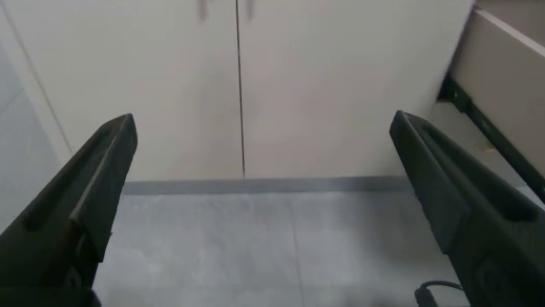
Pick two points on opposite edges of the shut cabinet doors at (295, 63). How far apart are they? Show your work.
True span: about 80.8 cm
Opposite edges: (30, 63), (447, 63)
Span in the image = 447 - 30 = 417 px
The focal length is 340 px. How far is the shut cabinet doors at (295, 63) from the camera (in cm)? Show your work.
Distance from the camera = focal length * true span / span in the image = 340 * 80.8 / 417 = 65.9 cm
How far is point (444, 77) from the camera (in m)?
0.680
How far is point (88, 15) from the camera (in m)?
0.590
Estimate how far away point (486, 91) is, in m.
0.578
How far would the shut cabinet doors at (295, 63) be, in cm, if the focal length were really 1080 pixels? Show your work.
Distance from the camera = focal length * true span / span in the image = 1080 * 80.8 / 417 = 209.3 cm
